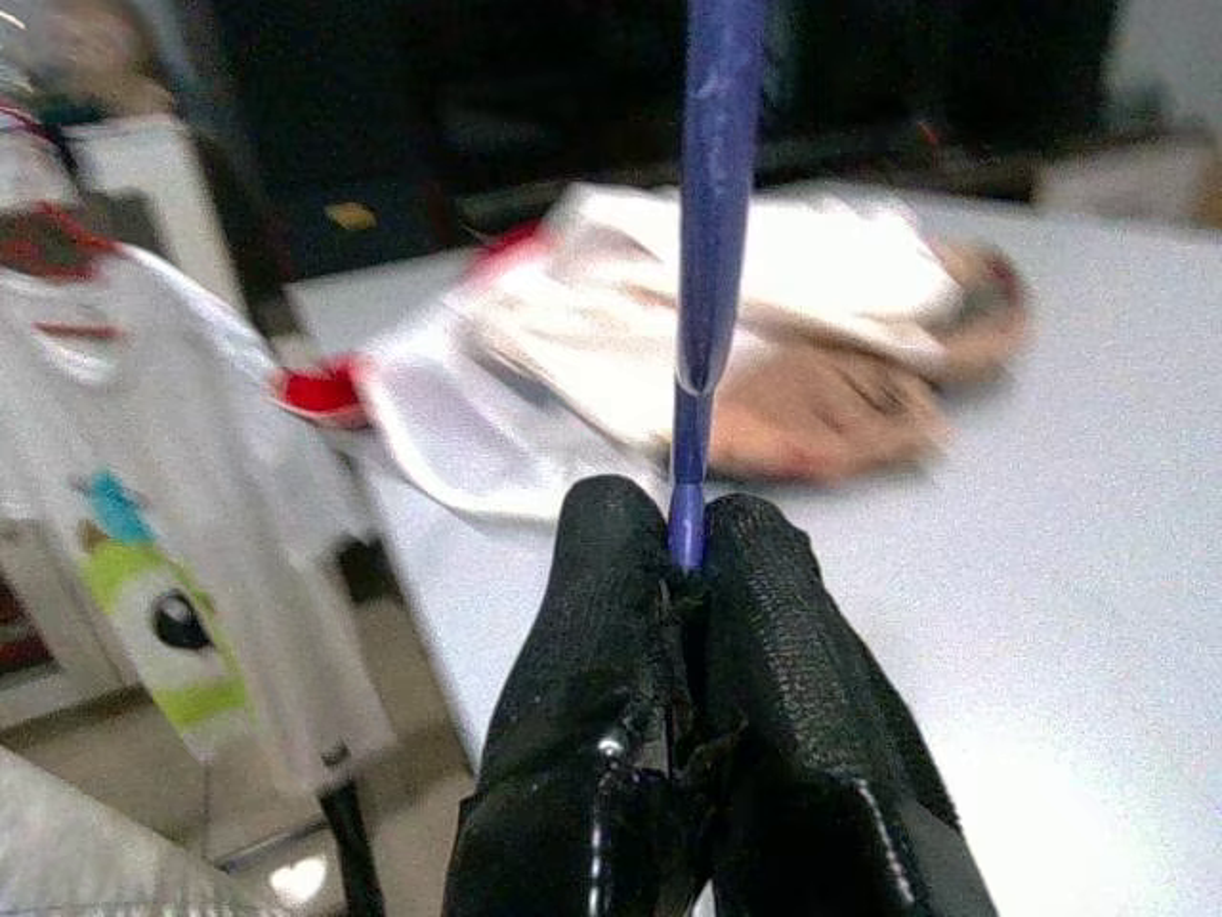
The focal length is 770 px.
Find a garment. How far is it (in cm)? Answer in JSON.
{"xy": [188, 497], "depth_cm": 71.5}
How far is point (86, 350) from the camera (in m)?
0.68
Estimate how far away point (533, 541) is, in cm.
36.0
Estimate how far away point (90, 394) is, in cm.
69.8
